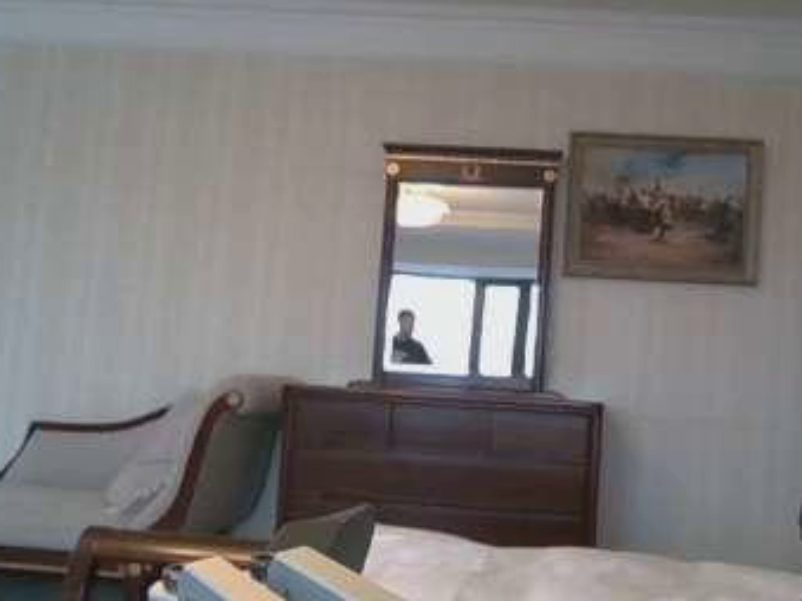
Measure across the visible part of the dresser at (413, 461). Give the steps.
Real span ≈ 113.2 cm
Edges: (283, 453), (597, 474)
Apparent span = √((597 − 283)² + (474 − 453)²) = 315 px
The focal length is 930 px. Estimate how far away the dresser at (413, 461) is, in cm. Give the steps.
Depth = focal length × real span ÷ apparent span = 930 × 113.2 ÷ 315 = 334.2 cm
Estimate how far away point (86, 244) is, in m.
3.903
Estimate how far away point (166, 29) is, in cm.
396.6
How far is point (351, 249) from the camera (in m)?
3.872
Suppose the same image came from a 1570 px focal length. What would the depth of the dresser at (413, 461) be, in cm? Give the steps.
Depth = focal length × real span ÷ apparent span = 1570 × 113.2 ÷ 315 = 564.2 cm
